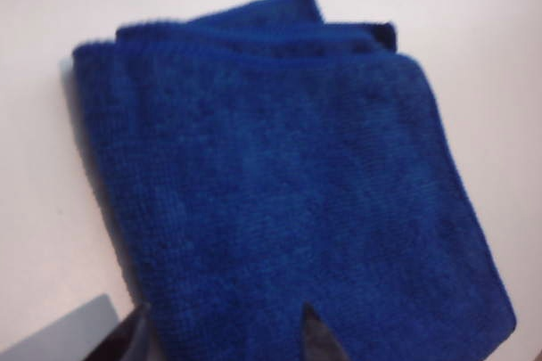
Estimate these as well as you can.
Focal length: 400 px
[request] Compared with the jaws, is the blue rag located at (283,184) on the left or the right?
[reply] Hmm, right.
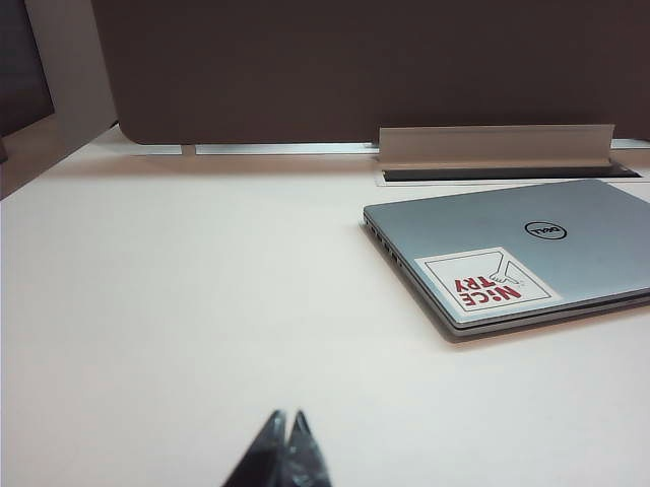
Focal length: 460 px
[request] Compared with the jaws, is the sticker located at (486,282) on the left or the right?
[reply] Hmm, right.
